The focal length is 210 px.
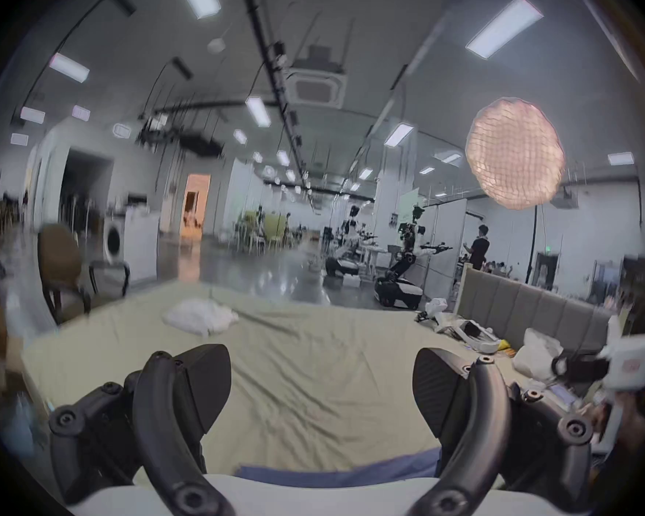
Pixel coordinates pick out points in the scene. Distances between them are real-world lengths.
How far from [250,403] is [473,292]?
1.41 metres

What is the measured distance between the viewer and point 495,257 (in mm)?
7768

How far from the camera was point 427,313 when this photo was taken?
110.1cm

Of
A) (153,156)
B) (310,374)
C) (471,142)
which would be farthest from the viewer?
(153,156)

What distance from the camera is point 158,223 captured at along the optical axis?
6.818 ft

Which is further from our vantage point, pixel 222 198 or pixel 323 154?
pixel 323 154

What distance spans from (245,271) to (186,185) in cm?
506.7

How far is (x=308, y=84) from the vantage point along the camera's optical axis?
2575 mm

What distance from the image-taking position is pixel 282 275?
384.6 centimetres

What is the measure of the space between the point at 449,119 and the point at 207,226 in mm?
8655

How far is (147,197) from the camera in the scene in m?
5.27

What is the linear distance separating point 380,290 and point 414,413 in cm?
258.6

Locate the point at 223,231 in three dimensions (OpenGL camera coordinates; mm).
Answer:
(-3285, 862, -6333)

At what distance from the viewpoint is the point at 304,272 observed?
4410 millimetres

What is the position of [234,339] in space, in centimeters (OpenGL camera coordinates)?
(-32.1, -29.6, -67.7)

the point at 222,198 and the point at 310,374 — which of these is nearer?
the point at 310,374

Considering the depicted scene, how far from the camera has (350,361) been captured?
0.67 metres

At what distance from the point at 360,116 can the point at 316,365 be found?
743.5 cm

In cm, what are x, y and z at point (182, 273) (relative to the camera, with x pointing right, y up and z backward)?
(-217.2, -24.9, -273.9)

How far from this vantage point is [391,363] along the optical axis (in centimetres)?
67.3

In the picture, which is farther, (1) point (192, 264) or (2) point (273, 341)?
(1) point (192, 264)

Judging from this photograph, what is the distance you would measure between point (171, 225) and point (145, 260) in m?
5.39

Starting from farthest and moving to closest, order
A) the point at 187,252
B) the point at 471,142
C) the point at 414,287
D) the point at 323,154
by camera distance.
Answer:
the point at 323,154
the point at 187,252
the point at 414,287
the point at 471,142
